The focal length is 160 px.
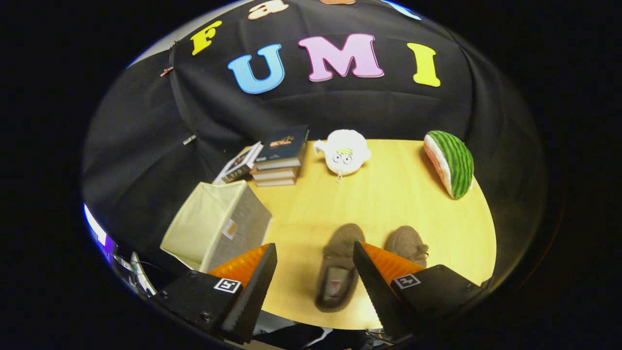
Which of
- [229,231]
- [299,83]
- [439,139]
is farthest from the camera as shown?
[299,83]

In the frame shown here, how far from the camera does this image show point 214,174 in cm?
102.4

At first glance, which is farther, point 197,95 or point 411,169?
point 197,95

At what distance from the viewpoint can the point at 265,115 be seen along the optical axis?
77.0 centimetres

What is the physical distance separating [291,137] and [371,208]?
1.365 ft

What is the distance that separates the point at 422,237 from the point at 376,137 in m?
0.62

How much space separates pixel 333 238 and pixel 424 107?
0.79 metres

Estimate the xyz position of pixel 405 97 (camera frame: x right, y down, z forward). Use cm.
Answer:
(42.6, -45.3, 56.4)

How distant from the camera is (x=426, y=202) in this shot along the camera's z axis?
0.37 meters

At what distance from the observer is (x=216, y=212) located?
437 mm

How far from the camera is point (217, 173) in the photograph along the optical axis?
3.373ft

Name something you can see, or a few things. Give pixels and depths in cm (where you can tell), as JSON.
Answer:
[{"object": "watermelon-slice plush", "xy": [450, 163], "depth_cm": 32.8}, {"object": "storage box", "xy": [215, 223]}, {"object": "white plush toy", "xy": [344, 153], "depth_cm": 48.8}, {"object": "wooden table", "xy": [389, 194], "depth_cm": 43.3}]

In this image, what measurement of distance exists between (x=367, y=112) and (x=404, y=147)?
256 millimetres

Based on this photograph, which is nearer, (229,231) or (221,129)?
(229,231)

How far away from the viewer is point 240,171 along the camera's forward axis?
1.829ft

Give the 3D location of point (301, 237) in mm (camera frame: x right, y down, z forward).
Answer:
(-37, 167, 386)

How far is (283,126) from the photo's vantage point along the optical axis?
808 millimetres

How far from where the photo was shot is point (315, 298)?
0.25m
